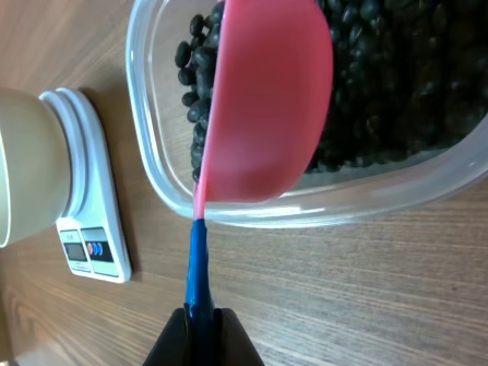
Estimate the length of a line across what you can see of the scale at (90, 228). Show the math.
Physical size ≈ 21.2 cm
Edges: (62, 89), (99, 278)
Size in the image = √((99 - 62)² + (278 - 89)²) = 193 px
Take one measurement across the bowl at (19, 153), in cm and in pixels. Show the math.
Physical size ≈ 13.6 cm
Edges: (9, 90), (31, 234)
Size in the image = √((31 - 9)² + (234 - 90)²) = 146 px
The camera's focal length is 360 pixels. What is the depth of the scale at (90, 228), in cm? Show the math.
Depth = focal length · physical size / size in the image = 360 · 21.2 / 193 = 39.5 cm
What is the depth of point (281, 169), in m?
0.110
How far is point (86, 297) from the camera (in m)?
0.490
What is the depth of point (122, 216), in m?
0.372
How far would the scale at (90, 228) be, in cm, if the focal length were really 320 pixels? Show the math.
Depth = focal length · physical size / size in the image = 320 · 21.2 / 193 = 35.2 cm
